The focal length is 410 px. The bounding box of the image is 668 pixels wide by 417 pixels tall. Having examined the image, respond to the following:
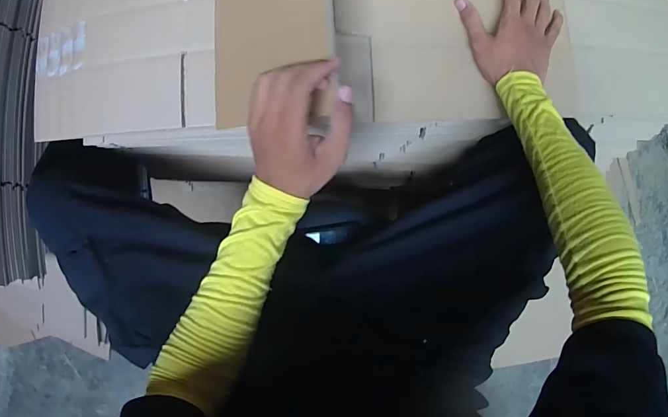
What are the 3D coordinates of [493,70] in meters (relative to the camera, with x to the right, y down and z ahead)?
(0.189, -0.158, 0.433)

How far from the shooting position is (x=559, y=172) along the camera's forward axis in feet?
1.17

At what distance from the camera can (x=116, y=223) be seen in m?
0.48

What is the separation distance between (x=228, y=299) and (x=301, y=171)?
14.5 cm

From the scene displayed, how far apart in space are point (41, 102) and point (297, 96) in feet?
1.47

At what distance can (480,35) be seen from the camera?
434 mm

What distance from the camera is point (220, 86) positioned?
0.46 metres

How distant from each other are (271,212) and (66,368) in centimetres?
126.2

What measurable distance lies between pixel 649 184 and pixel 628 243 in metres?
1.19

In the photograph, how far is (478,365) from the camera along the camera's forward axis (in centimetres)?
47.0

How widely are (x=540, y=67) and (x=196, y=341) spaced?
19.50 inches

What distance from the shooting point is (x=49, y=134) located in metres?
0.49

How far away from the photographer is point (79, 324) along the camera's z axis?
98.4cm

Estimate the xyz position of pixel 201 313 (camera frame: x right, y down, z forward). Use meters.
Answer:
(-0.131, 0.107, 0.384)

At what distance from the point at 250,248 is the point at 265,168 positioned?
79 millimetres

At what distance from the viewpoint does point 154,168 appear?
74.1cm

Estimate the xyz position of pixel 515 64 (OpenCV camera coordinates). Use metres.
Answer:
(0.216, -0.163, 0.423)

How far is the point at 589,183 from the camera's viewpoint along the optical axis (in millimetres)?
330
